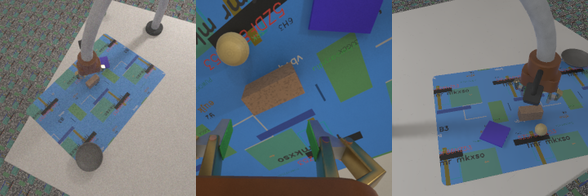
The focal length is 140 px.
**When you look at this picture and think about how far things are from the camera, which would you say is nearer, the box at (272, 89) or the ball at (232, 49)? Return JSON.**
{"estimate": "ball"}

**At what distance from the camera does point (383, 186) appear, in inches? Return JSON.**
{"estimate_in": 14.6}

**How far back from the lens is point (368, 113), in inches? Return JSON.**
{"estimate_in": 9.4}

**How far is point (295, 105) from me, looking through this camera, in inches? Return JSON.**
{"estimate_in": 8.3}

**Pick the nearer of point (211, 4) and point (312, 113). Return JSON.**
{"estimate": "point (211, 4)"}

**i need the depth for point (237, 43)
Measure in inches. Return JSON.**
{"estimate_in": 5.0}

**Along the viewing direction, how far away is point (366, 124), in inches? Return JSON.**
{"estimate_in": 9.9}

